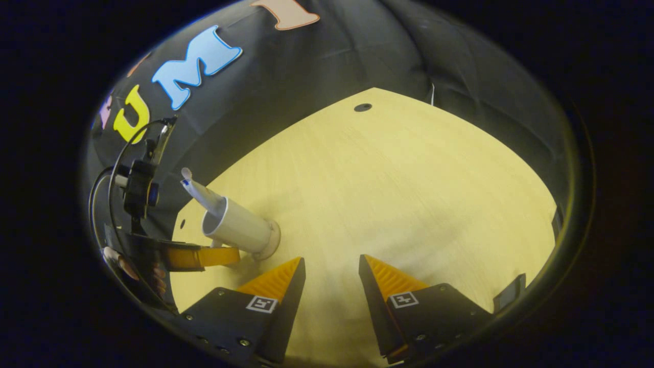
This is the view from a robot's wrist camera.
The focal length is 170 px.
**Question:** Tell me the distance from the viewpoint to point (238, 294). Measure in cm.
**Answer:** 6.7 centimetres

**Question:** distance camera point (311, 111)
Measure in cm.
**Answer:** 52.3 centimetres

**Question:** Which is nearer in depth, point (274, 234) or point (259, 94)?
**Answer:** point (274, 234)

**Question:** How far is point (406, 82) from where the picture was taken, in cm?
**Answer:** 46.7 centimetres

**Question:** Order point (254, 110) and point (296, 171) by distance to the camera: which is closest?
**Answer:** point (296, 171)

